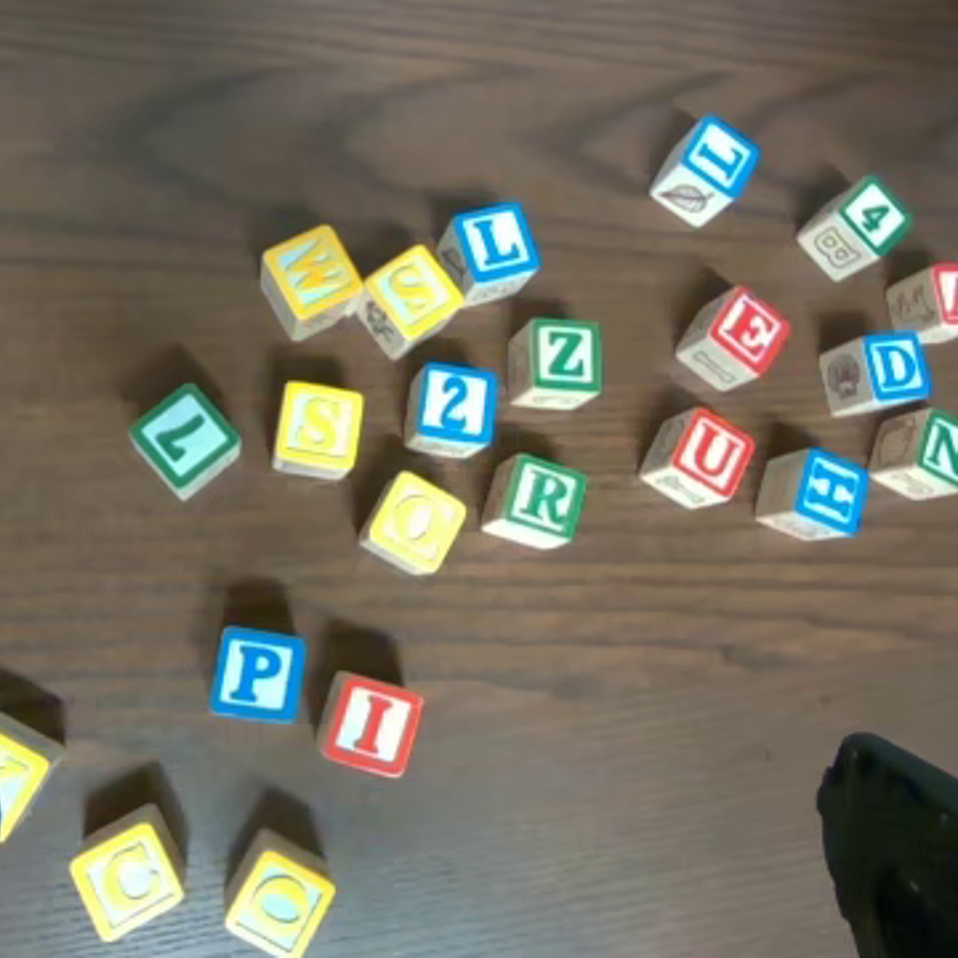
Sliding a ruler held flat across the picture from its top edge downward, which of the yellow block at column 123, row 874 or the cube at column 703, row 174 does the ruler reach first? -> The cube
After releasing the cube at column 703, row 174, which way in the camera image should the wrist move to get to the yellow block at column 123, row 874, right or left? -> Left
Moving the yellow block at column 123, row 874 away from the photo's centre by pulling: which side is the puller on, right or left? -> Left
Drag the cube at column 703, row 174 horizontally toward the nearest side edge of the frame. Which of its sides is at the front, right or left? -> Right
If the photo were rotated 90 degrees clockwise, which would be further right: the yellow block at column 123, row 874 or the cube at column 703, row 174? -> The cube
